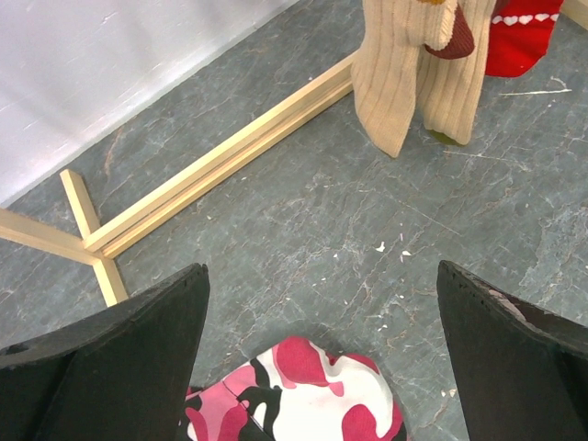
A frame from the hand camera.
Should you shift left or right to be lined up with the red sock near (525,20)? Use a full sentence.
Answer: Relative to my fingers, the red sock near (525,20) is on my right.
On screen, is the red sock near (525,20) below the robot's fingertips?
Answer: No.
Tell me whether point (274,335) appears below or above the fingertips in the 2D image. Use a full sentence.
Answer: Point (274,335) appears below the fingertips in the 2D image.
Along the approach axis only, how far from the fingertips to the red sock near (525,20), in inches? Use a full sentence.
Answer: Along the tool axis, the red sock near (525,20) sits beyond the tool tip by 8.6 in.
